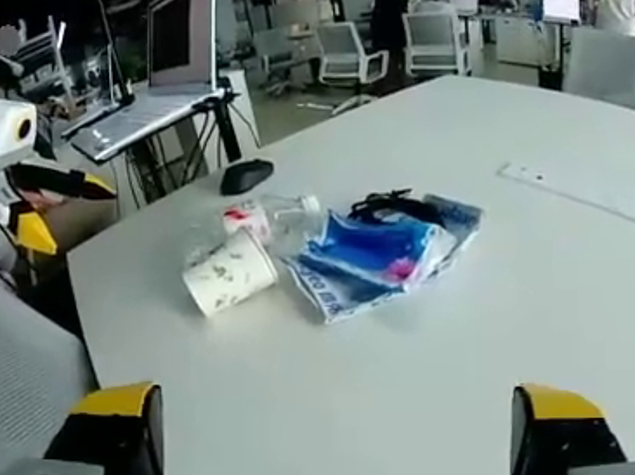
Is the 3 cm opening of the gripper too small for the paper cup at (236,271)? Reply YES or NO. YES
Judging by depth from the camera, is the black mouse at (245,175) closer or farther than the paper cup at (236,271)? farther
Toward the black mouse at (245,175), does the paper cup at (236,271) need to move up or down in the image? up
